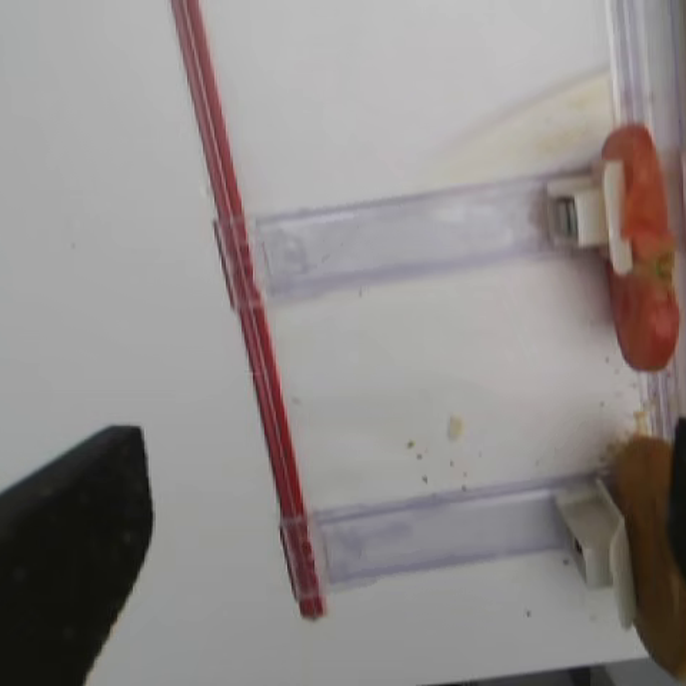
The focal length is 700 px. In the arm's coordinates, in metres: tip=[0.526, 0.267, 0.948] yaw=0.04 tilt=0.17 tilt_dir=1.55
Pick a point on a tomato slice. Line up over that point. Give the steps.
Tomato slice: pixel (643, 299)
Spot straight below the gripper: (400, 290)
Error right in the image: about 0.085 m
Error up in the image: about 0.005 m
Image right, in the arm's axes = (cos(yaw), sin(yaw)) = (cos(0.04), sin(0.04)) = (0.999, 0.040)
Image up, in the arm's axes = (-sin(yaw), cos(yaw)) = (-0.040, 0.999)
Move = error right * image right + error up * image up = 0.085 * (0.999, 0.040) + 0.005 * (-0.040, 0.999) = (0.085, 0.008) m
Goal = tip + move = (0.526, 0.267) + (0.085, 0.008) = (0.611, 0.275) m
Length of the move = sqrt(0.085^2 + 0.008^2) = 0.085 m
Lined up to begin with (within 0.02 m)? 0.085 >= 0.02, so no
